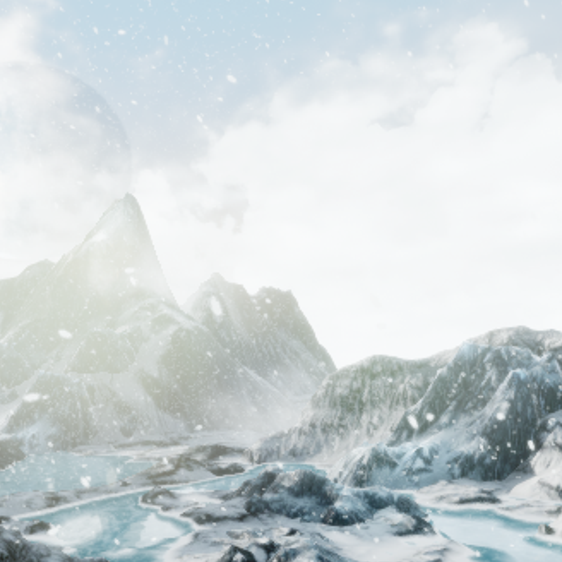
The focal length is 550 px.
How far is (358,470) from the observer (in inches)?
820

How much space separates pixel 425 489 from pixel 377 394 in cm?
1083

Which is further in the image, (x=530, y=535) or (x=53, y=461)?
(x=53, y=461)

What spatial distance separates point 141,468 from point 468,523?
18369mm

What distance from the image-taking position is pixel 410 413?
25.6 metres

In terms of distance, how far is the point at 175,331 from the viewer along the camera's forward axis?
55830 mm

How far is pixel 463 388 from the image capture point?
25.6 metres

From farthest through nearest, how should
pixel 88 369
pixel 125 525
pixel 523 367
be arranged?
pixel 88 369
pixel 523 367
pixel 125 525

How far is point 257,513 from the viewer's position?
600 inches

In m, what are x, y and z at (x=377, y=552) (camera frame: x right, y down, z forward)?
(1.90, 5.85, 12.55)

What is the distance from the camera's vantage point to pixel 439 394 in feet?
84.3

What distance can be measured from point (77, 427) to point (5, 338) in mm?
28199

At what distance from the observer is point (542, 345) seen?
2817cm

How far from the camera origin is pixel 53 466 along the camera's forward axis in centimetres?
3173

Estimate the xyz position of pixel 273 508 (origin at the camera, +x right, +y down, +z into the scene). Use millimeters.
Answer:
(-381, 6275, 15485)

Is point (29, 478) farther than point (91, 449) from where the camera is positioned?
No

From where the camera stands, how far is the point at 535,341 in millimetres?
28784

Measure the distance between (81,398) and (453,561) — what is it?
37.5 meters

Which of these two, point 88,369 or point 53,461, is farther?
point 88,369

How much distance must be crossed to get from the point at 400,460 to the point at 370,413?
7.86 meters

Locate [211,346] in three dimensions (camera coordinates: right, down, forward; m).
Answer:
(-7.50, 6.89, 55.46)

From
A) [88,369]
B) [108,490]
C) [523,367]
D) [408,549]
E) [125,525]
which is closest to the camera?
[408,549]

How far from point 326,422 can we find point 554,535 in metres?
17.0
